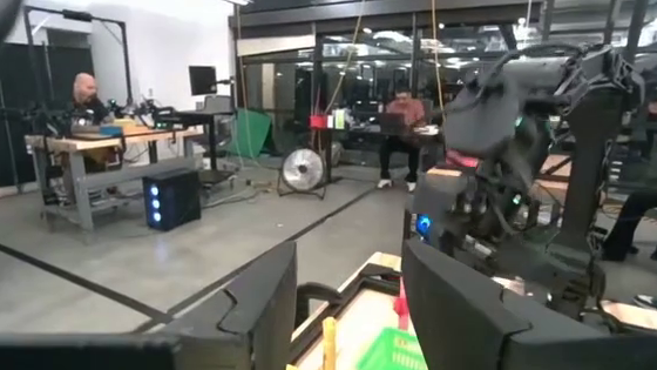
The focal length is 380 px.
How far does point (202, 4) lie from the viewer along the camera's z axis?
523.1 cm

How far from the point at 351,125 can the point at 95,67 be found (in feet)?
10.034

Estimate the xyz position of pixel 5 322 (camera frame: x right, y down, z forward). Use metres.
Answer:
(-1.804, 0.766, 2.030)

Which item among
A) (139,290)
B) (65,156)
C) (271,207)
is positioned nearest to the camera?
(139,290)

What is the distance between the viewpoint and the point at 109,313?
7.052ft

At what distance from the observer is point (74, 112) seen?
3.224 meters

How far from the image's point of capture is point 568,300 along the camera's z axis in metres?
0.581

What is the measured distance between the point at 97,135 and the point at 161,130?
0.530 m

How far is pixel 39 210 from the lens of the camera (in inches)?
152.63

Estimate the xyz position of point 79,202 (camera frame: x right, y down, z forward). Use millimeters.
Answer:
(-2053, 145, 3046)

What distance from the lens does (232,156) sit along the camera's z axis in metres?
5.663

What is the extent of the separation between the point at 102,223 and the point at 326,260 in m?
2.264

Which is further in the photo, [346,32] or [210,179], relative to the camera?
[346,32]

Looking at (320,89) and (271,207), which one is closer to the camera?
(271,207)

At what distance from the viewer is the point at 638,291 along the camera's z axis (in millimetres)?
2276

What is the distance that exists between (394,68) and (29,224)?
4.253 meters

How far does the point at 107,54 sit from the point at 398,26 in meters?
3.427

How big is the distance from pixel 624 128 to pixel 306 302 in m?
0.578

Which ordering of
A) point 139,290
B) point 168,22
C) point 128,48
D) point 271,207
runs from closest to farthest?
point 139,290 < point 271,207 < point 128,48 < point 168,22

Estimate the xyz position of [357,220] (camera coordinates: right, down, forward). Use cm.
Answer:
(27.6, 34.2, 368.8)

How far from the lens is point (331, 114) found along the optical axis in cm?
456.8

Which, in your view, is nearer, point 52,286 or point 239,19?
point 52,286

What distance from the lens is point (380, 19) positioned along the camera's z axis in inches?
184.29
